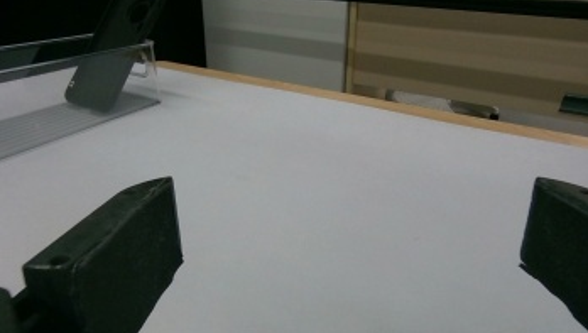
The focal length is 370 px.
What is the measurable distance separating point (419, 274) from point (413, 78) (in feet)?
4.500

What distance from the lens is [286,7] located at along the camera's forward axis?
1544 mm

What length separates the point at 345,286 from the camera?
0.673 ft

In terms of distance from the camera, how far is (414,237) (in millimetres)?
241

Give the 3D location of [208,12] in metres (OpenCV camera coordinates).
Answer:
(-0.399, -0.724, 1.753)

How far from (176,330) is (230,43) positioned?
173.4 centimetres

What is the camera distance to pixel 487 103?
1350mm

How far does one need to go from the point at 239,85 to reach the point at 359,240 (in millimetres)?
363

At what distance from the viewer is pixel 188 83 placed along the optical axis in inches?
21.62

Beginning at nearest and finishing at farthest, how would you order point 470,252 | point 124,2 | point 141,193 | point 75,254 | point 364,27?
point 75,254
point 141,193
point 470,252
point 124,2
point 364,27

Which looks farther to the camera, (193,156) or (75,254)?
(193,156)

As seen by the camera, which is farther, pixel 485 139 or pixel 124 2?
pixel 124 2

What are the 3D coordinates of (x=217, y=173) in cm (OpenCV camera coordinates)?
(-6.5, 0.6, 31.8)

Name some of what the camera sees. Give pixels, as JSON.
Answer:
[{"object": "case", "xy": [115, 44]}]

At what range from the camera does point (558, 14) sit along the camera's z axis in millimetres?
864

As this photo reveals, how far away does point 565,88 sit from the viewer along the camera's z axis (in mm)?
1198

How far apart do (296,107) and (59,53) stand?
0.281m

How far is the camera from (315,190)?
0.293 metres
